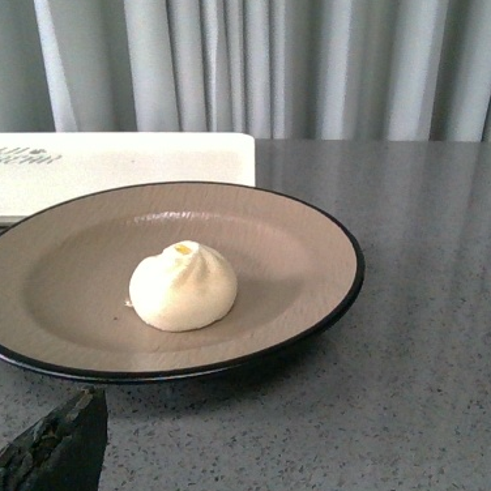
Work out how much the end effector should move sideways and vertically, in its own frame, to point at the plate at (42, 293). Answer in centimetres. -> 13.8 centimetres left, 8.6 centimetres down
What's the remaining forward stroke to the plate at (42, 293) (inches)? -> approx. 7.2 inches
